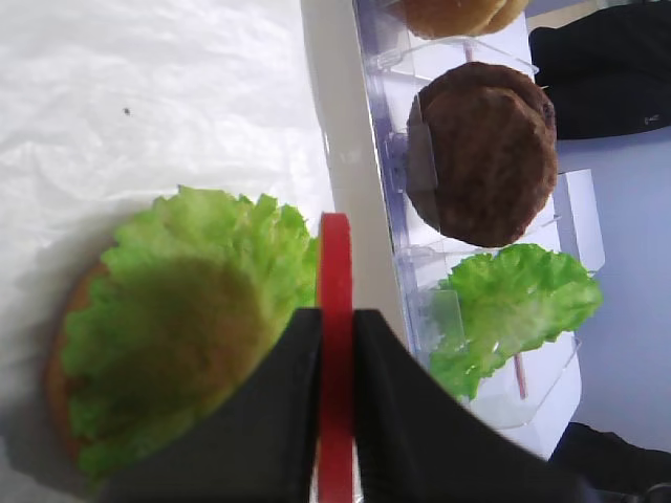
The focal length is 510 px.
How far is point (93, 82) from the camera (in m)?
0.174
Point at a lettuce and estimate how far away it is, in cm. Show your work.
Location: (178, 315)
Edge pixels: (68, 430), (276, 199)
Size in the image = sqrt((276 - 68)^2 + (430 - 199)^2) = 311 px
True size ≈ 9.8 cm
Depth = focal length * true size / size in the image = 510 * 9.8 / 311 = 16.1 cm
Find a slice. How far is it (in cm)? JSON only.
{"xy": [336, 272], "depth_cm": 11.6}
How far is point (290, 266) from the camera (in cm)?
20.7
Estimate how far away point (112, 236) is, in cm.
17.2
